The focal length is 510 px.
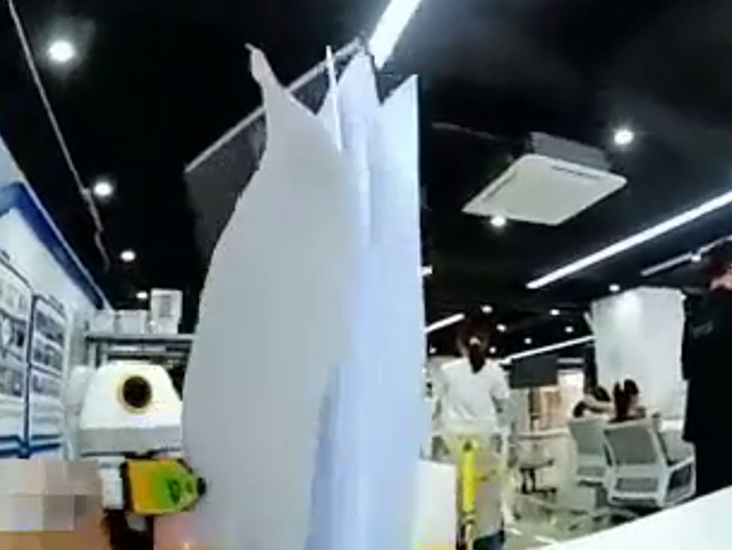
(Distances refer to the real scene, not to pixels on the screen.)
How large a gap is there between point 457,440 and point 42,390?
303.3cm

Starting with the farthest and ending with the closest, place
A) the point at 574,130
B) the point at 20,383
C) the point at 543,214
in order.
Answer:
the point at 543,214 → the point at 574,130 → the point at 20,383

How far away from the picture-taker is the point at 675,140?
3212 mm

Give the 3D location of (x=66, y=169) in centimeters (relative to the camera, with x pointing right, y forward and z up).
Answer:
(-225.1, 330.7, 86.9)

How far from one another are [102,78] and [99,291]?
2.863 metres

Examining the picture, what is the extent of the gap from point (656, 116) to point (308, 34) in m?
2.378

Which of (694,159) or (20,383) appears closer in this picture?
(20,383)

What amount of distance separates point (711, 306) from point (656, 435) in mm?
981

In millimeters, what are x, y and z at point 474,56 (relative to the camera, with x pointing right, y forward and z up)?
(631, 2660, 1257)

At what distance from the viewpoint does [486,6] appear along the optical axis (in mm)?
2310

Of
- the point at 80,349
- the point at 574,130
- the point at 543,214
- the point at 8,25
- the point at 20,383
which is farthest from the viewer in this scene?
the point at 80,349

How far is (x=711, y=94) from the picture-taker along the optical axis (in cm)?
267.6

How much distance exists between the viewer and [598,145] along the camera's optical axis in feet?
11.077

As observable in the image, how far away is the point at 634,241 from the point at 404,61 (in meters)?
3.055

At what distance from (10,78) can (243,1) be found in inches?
58.23

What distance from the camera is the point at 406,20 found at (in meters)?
1.952

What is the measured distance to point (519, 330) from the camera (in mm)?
5535

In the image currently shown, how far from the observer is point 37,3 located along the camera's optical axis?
195.5 cm

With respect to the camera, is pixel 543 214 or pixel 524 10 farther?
pixel 543 214

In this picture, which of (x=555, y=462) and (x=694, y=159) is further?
(x=555, y=462)

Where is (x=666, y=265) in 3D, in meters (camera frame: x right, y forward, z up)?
(3.630, 5.334, 0.208)

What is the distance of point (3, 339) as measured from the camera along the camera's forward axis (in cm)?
255.6

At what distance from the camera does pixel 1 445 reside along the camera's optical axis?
2383 mm
